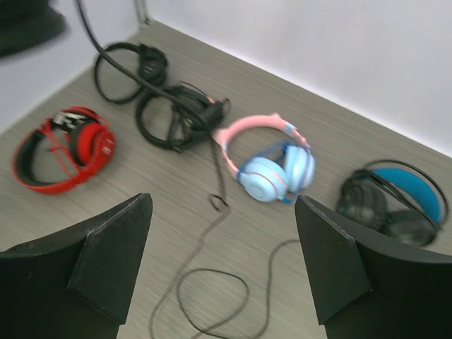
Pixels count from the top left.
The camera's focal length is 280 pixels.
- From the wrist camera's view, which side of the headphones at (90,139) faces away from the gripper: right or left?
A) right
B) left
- B
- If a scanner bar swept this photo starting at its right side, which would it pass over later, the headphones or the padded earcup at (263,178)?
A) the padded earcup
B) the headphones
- B
